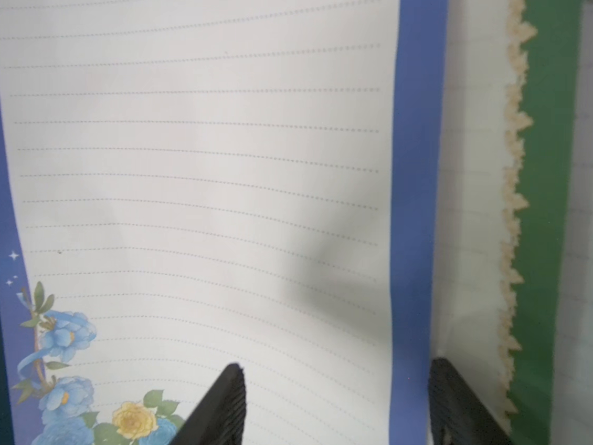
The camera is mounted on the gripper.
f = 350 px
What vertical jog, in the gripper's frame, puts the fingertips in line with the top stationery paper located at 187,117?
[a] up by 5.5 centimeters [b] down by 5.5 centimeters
[a]
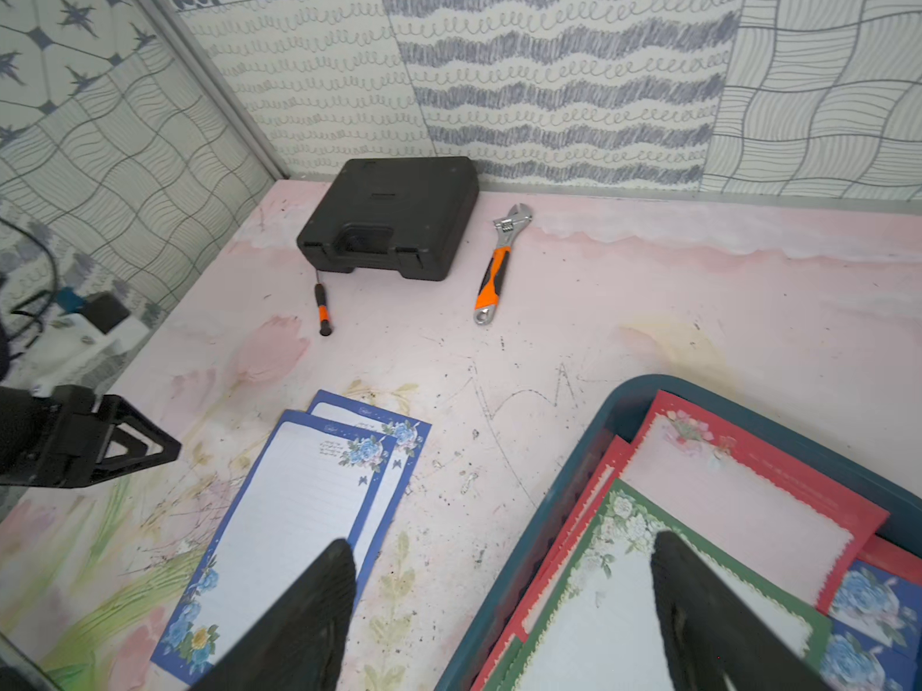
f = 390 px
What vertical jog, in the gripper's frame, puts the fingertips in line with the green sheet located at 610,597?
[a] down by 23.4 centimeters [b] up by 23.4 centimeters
[a]
